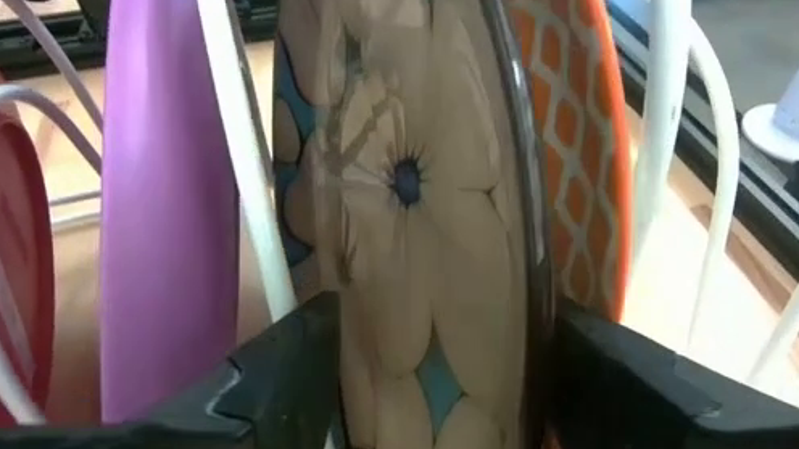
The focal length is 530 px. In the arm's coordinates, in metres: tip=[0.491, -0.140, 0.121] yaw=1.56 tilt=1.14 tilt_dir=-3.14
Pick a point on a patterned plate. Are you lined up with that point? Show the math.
Patterned plate: pixel (411, 195)
Going straight down, the gripper lands at: (454, 312)
Offset right in the image: about -0.009 m
Offset up in the image: about 0.003 m
Image right, in the arm's axes = (cos(yaw), sin(yaw)) = (cos(1.56), sin(1.56)) = (0.011, 1.000)
Image up, in the arm's axes = (-sin(yaw), cos(yaw)) = (-1.000, 0.011)
Move = offset right * image right + offset up * image up = -0.009 * (0.011, 1.000) + 0.003 * (-1.000, 0.011) = (-0.003, -0.009) m
Goal = tip + move = (0.491, -0.140) + (-0.003, -0.009) = (0.488, -0.149) m
Length of the move = sqrt((-0.003)^2 + (-0.009)^2) = 0.009 m
Lined up (within 0.02 m)? 0.009 < 0.02, so yes
